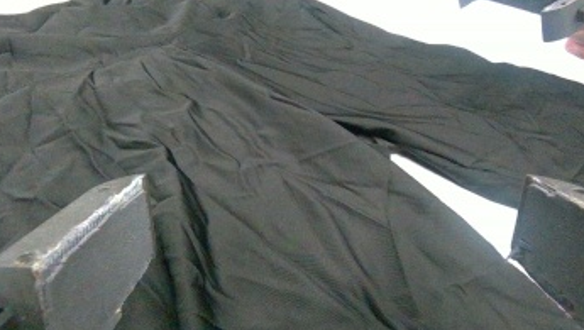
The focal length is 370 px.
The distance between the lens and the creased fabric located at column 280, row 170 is 21.0cm.
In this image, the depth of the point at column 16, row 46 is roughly 27.1cm.
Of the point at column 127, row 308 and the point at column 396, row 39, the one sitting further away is the point at column 396, row 39.
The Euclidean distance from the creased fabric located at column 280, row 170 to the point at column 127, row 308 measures 10.2cm.
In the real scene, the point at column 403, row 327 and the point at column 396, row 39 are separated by 28.4cm, point to point.
